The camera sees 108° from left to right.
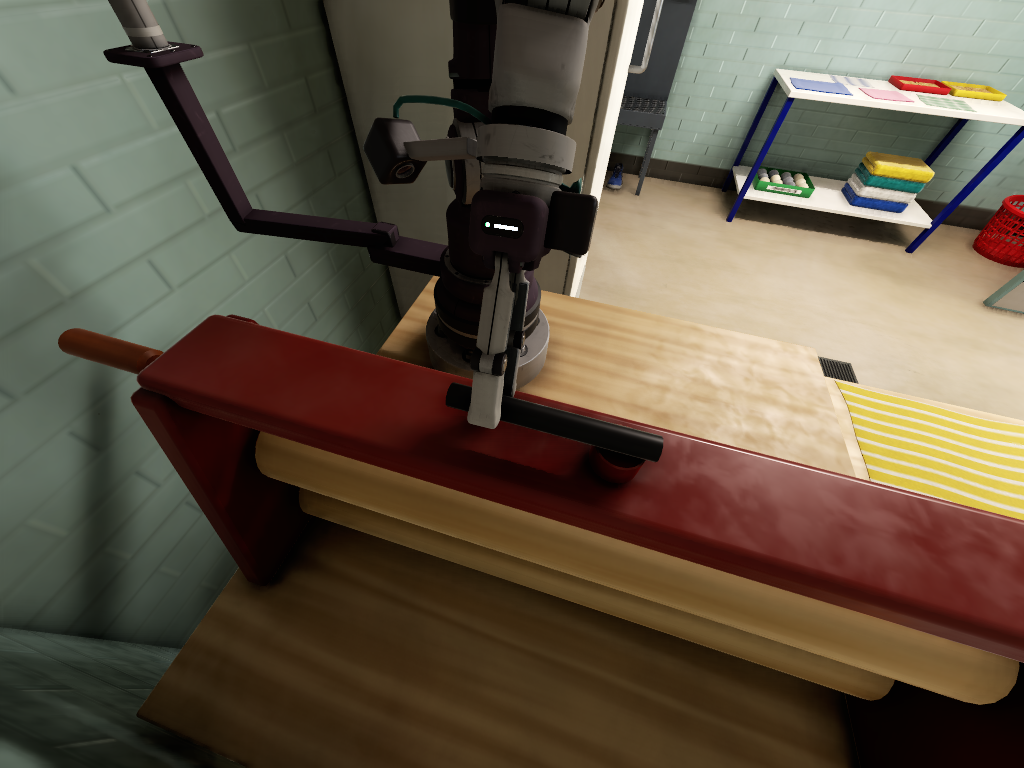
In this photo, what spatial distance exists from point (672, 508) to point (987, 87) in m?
3.645

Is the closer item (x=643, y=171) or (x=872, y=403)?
(x=872, y=403)

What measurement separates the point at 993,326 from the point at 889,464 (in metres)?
2.406

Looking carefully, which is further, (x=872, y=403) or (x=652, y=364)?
(x=872, y=403)

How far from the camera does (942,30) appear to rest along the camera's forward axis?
2.027 metres

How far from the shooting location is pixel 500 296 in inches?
7.10

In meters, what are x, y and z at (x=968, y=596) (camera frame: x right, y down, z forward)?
(0.243, 0.113, 0.199)

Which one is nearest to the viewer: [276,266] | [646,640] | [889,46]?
[646,640]

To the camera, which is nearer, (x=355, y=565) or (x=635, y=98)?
(x=355, y=565)

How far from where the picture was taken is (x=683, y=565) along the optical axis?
0.925 feet

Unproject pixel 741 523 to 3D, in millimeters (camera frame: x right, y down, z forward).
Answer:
(134, 82, 219)

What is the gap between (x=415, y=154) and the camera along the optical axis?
0.647ft

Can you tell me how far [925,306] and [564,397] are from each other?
106.04 inches

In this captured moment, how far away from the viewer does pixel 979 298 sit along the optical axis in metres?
2.095

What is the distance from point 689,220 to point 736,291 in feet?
2.534

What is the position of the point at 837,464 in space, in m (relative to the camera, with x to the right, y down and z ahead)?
(0.394, 0.097, 0.452)

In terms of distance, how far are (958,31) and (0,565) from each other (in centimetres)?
406.1

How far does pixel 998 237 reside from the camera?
2299mm

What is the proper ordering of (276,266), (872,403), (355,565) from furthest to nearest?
(276,266), (872,403), (355,565)

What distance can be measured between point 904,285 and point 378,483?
306.1 centimetres

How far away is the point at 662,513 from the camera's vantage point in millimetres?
221

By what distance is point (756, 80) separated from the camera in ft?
7.785

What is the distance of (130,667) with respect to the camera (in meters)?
0.559
